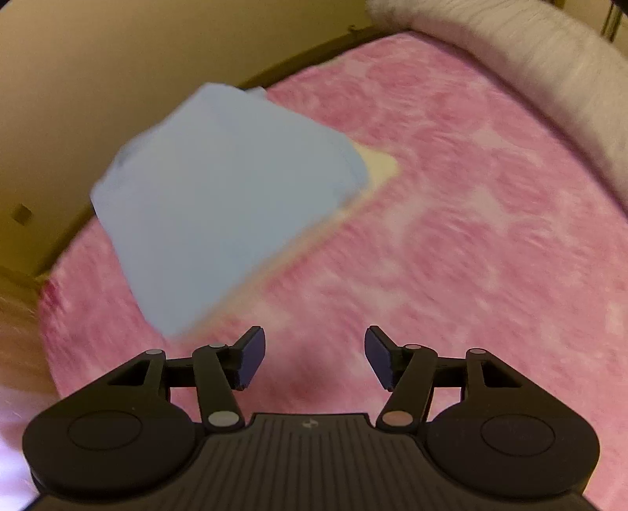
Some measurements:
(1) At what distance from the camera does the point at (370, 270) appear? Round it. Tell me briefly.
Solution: About 32 cm from the camera.
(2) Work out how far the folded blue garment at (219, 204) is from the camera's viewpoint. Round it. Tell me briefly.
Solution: I'd say 26 cm.
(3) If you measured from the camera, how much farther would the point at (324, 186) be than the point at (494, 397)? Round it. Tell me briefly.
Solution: The point at (324, 186) sits 22 cm further back.
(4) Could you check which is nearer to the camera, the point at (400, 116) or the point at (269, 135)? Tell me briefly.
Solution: The point at (269, 135), I think.
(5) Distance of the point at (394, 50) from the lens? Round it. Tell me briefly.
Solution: Maybe 45 cm.
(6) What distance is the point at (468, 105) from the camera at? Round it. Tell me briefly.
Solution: I'd say 39 cm.
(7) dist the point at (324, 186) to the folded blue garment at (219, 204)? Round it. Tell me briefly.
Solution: About 10 cm apart.
